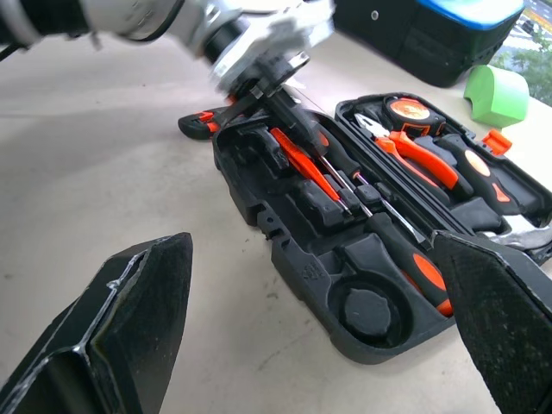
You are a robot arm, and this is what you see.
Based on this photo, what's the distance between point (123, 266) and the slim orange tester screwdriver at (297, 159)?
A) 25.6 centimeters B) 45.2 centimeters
A

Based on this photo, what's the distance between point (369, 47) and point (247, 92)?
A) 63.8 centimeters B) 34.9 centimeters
B

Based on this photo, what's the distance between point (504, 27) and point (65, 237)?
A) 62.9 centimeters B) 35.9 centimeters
A

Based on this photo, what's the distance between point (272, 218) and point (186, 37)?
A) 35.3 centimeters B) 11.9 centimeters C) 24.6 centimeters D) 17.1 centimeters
D

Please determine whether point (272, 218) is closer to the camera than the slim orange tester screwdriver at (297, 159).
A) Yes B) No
A

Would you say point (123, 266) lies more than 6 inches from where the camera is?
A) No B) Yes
A

